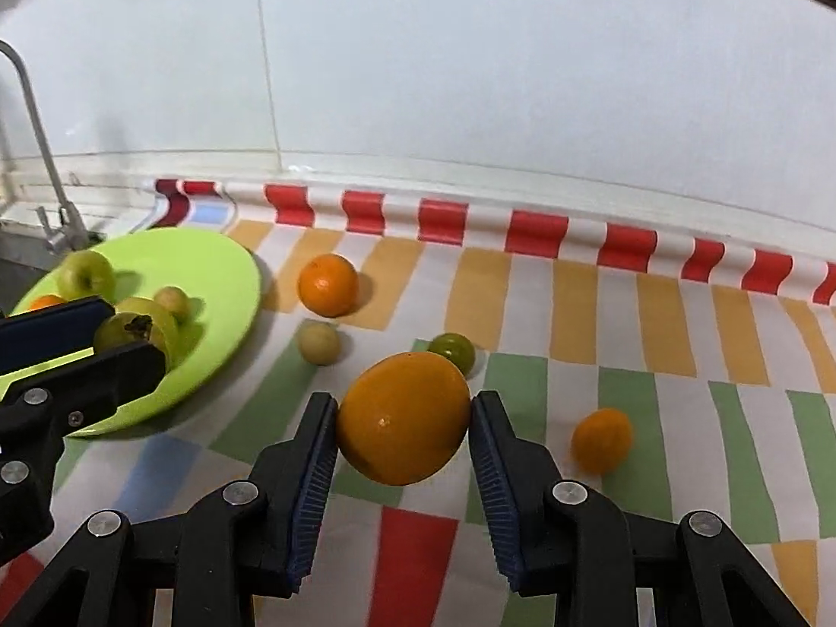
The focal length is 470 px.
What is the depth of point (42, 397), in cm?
9.0
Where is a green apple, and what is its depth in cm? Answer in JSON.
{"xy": [86, 272], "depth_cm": 28.7}
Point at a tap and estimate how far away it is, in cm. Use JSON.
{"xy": [69, 238], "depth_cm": 39.0}
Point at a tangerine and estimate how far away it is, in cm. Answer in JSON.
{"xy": [327, 286], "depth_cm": 29.8}
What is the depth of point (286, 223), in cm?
41.1
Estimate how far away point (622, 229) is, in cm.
32.5
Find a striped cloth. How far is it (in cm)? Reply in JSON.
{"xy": [774, 413], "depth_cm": 22.3}
